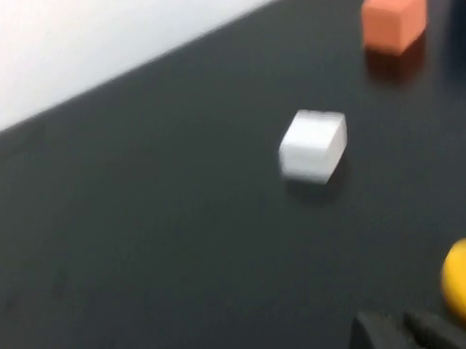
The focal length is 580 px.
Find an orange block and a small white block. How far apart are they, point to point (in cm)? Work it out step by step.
Orange block: pixel (394, 14), depth ≈ 46.9 cm
Small white block: pixel (312, 145), depth ≈ 39.6 cm
Offset in the image plane ≈ 13.9 cm
Depth offset = 46.9 - 39.6 = 7.3 cm
Distance = √(offset in the image plane² + depth offset²) = √(13.9² + 7.3²) = 15.7 cm
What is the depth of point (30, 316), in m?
0.394
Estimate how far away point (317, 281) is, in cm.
34.8
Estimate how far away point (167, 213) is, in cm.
42.8
